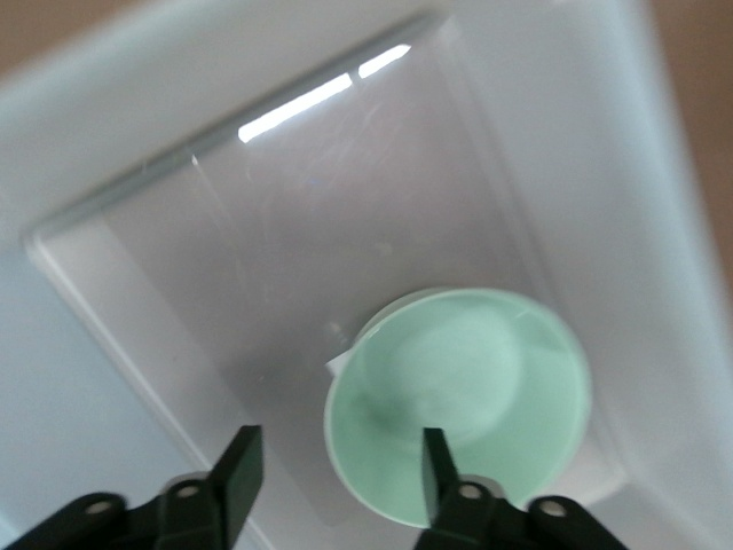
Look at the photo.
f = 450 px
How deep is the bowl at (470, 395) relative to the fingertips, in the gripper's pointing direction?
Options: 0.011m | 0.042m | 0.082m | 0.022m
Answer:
0.082m
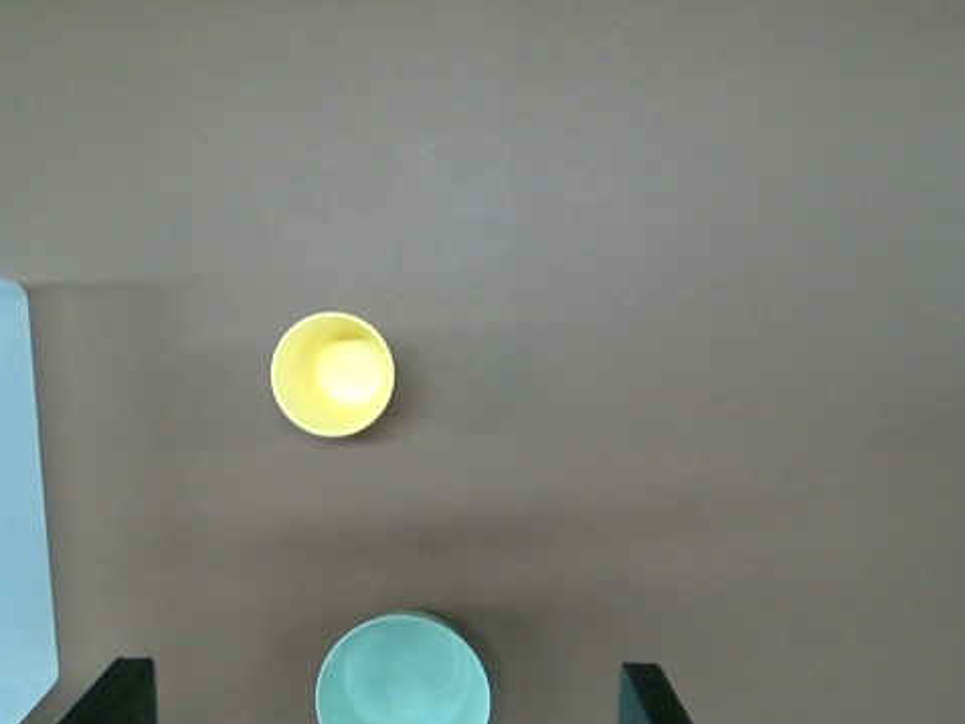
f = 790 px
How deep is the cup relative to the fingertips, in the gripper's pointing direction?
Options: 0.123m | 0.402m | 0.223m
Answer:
0.402m
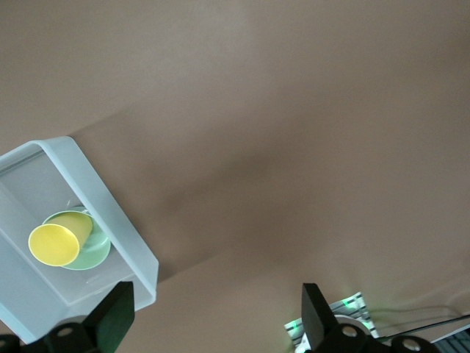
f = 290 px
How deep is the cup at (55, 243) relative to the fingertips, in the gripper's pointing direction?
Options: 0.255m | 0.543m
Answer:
0.255m
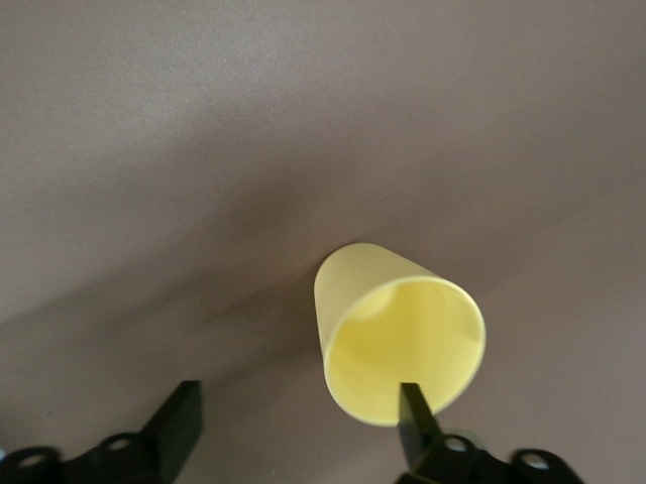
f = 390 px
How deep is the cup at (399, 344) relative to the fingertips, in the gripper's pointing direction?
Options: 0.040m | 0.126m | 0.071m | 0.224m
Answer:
0.071m
